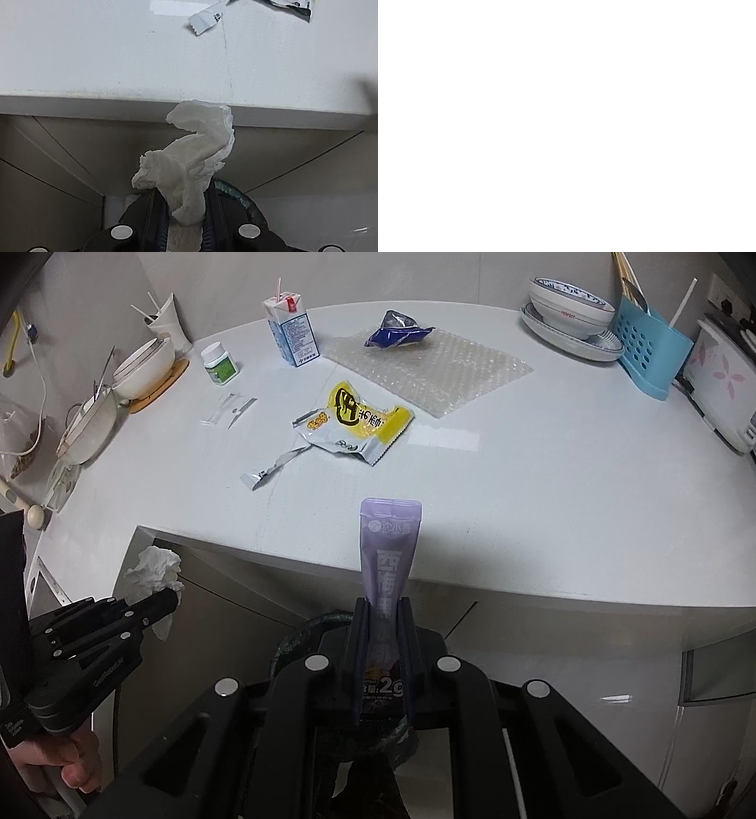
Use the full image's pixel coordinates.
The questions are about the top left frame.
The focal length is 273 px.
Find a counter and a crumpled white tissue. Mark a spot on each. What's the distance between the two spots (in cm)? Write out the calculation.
Counter: pixel (9, 39), depth ≈ 19.7 cm
Crumpled white tissue: pixel (191, 163), depth ≈ 10.2 cm
Difference across the image ≈ 17.8 cm
Depth difference = 19.7 − 10.2 = 9.5 cm
Straight-line distance = √(difference across the image² + depth difference²) = √(17.8² + 9.5²) = 20.2 cm
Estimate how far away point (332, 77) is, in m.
0.214
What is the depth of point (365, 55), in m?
0.233
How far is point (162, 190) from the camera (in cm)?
10.3
